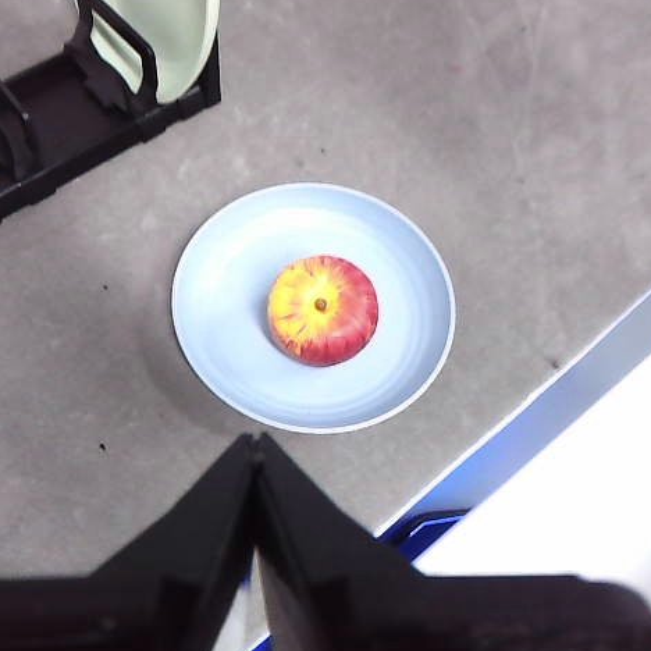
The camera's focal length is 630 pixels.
Side to side, the width of the white plate at pixel (281, 224) is about 0.197m.
The white plate at pixel (281, 224) lies at roughly 0.484m from the camera.
